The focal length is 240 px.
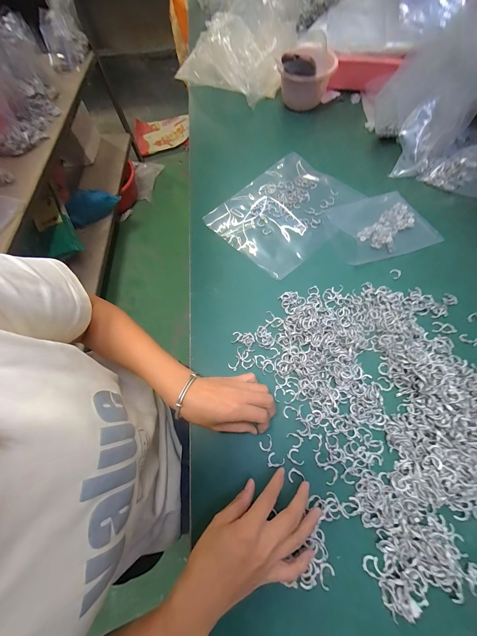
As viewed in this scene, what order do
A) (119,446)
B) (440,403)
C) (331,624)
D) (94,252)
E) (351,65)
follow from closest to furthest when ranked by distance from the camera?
(119,446) → (331,624) → (440,403) → (351,65) → (94,252)

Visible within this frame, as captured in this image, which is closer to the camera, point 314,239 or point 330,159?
point 314,239

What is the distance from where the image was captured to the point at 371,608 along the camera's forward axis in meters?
0.255

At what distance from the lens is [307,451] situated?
0.318 metres

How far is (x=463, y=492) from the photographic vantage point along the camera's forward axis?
276 mm

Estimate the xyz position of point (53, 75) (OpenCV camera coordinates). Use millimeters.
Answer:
(-755, -992, 965)

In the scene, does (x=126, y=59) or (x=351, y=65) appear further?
(x=126, y=59)

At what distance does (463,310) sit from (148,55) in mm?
2686

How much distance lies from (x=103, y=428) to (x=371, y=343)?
1.238 feet

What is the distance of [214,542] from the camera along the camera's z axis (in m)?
0.235

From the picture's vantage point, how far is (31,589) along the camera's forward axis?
0.152 metres

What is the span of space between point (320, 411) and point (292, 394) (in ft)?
0.145

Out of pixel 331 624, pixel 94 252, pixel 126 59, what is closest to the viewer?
pixel 331 624

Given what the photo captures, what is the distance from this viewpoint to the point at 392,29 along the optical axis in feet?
1.944

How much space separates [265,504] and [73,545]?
0.569 feet

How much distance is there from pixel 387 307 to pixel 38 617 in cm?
48.8

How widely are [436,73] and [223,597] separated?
0.854 metres

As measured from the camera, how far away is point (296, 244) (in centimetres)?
46.7

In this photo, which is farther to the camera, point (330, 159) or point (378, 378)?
point (330, 159)

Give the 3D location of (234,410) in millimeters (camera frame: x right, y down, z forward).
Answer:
(-4, 107, 275)

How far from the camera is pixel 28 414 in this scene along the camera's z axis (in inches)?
6.65

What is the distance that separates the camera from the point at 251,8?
2.291 ft

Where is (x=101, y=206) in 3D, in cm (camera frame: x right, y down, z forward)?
(-67.8, -55.4, 116.9)
